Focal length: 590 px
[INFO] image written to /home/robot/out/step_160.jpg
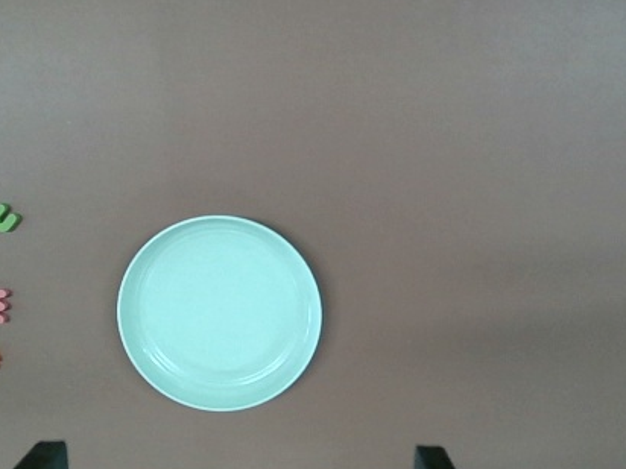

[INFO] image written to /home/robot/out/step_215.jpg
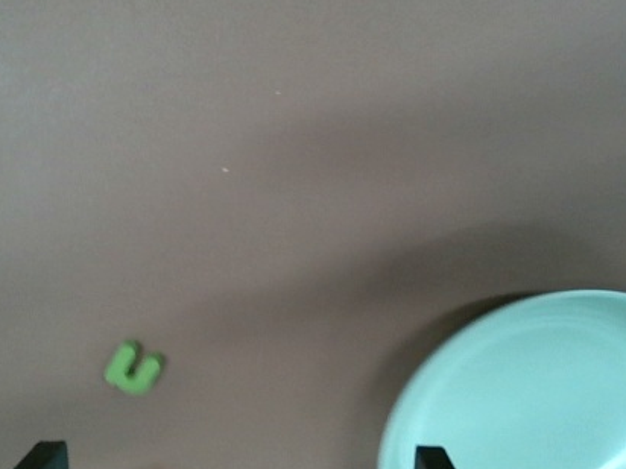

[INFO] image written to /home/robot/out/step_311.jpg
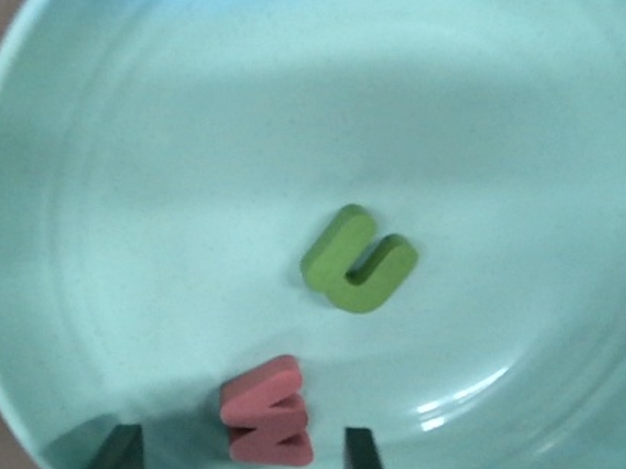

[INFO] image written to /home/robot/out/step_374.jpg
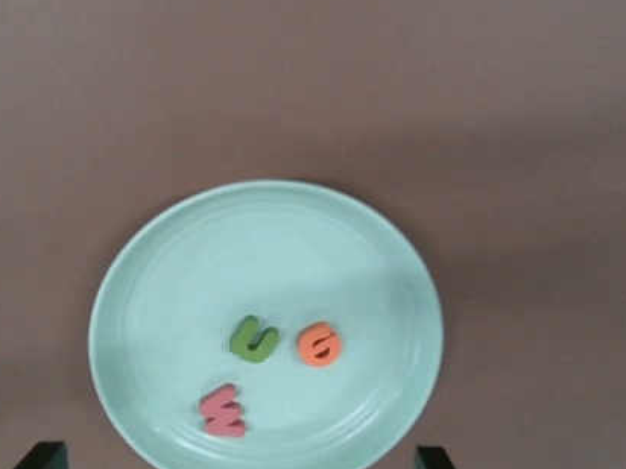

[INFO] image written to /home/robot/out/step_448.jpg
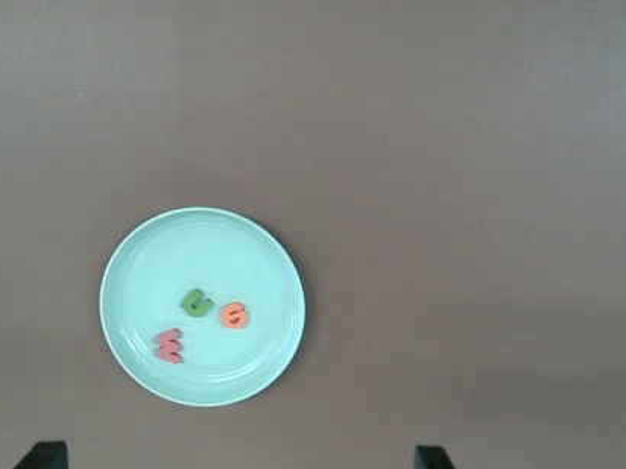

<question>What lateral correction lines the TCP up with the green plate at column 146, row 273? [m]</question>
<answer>left by 0.122</answer>
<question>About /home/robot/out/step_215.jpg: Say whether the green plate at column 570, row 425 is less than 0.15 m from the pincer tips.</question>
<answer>No</answer>
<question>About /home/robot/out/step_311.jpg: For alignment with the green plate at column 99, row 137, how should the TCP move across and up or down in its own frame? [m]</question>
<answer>left by 0.031, then up by 0.087</answer>
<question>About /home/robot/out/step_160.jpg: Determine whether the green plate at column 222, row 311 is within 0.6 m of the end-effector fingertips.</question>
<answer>Yes</answer>
